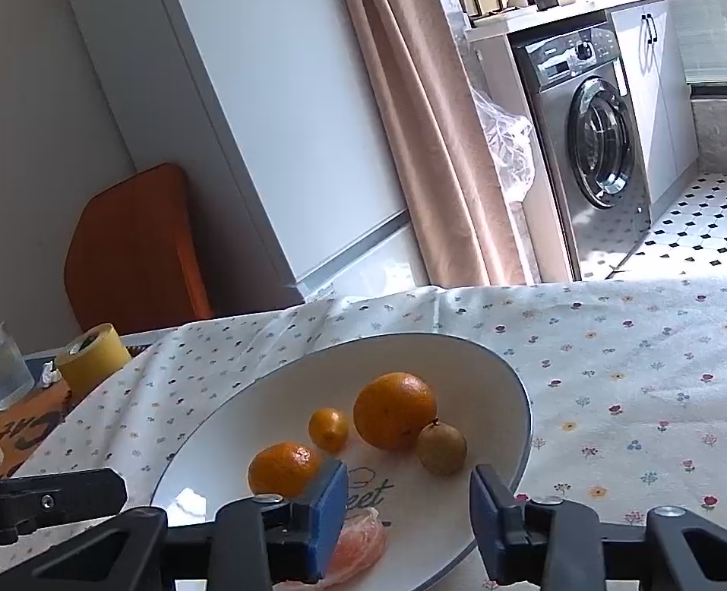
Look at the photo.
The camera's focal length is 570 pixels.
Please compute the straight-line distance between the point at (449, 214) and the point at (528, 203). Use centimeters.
39.6 cm
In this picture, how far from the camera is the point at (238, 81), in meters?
0.961 m
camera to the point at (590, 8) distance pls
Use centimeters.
155.5 cm
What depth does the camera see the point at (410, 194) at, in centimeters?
121.5 cm
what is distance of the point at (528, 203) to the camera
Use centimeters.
151.8 cm
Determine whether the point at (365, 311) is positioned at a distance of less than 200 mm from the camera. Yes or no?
No
